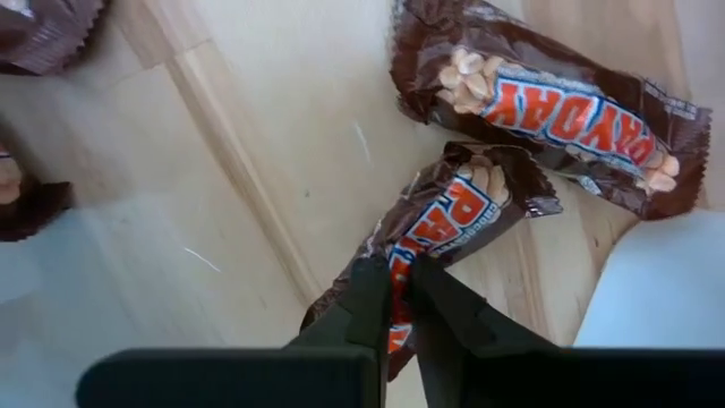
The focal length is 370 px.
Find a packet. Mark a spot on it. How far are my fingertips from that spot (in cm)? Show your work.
Where the fingertips would meet: pixel (399, 271), depth ≈ 11.0 cm
Packet: pixel (484, 74), depth ≈ 9.5 cm
Forward = object depth - fingertip depth = 9.5 - 11.0 = -1.5 cm
Right of the fingertips ≈ 2.1 cm
Down from the fingertips ≈ -5.4 cm
Distance = √(forward² + right² + down²) = √((-1.5)² + 2.1² + (-5.4)²) = 6.0 cm
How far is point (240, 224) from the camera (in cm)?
12.0
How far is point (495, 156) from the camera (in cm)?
10.3
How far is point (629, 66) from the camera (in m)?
0.112
